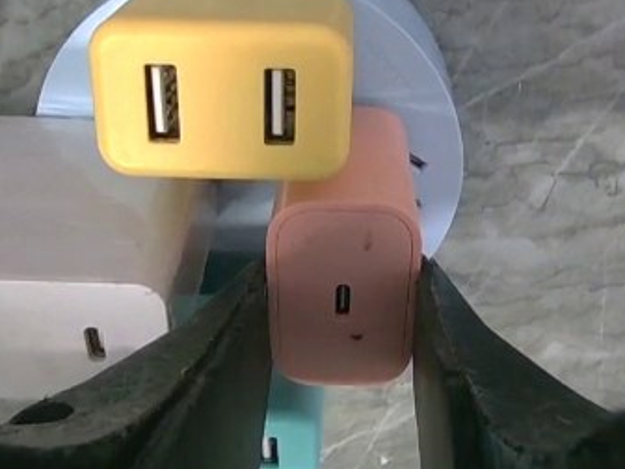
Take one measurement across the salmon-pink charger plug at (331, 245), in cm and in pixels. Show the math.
True size ≈ 2.7 cm
Opposite edges: (268, 245), (421, 245)
Size in the image = 421 - 268 = 153 px
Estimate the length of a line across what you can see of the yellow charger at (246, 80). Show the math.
True size ≈ 4.0 cm
Opposite edges: (91, 77), (351, 83)
Size in the image = √((351 - 91)² + (83 - 77)²) = 260 px
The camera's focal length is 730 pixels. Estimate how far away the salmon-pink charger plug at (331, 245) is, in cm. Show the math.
Distance = focal length × true size / size in the image = 730 × 2.7 / 153 = 12.9 cm
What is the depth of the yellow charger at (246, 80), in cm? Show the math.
Distance = focal length × true size / size in the image = 730 × 4.0 / 260 = 11.2 cm
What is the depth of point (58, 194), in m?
0.137
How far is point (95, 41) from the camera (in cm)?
10.9
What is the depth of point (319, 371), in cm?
14.1
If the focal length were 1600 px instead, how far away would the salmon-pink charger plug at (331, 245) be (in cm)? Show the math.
Distance = focal length × true size / size in the image = 1600 × 2.7 / 153 = 28.2 cm
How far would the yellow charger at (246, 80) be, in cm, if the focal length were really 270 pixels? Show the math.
Distance = focal length × true size / size in the image = 270 × 4.0 / 260 = 4.2 cm
